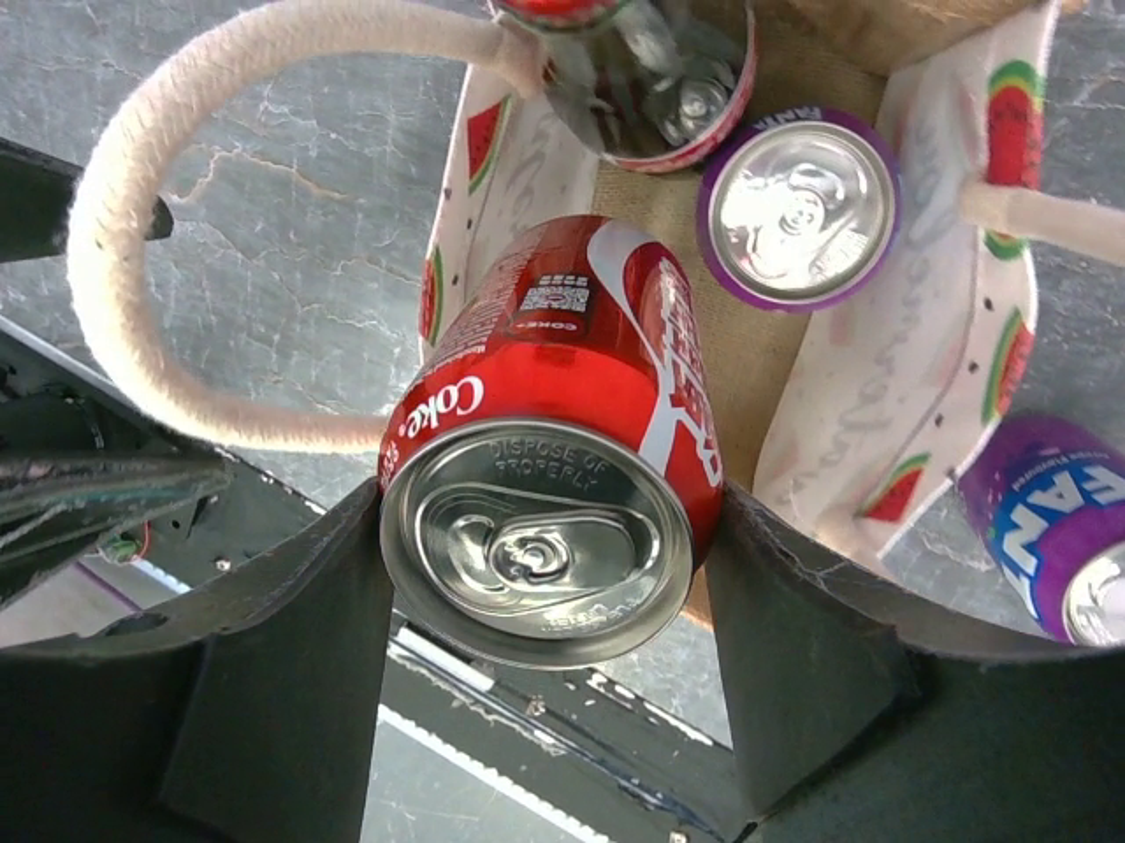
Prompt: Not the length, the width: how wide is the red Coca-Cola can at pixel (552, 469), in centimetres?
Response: 5.9 cm

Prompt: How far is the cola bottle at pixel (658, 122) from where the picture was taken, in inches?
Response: 7.2 in

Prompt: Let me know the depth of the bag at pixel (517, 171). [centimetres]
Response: 24.9 cm

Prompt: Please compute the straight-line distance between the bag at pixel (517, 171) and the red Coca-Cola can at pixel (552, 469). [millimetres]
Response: 174 mm

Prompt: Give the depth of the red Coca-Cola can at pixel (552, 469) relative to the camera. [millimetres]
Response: 107 mm

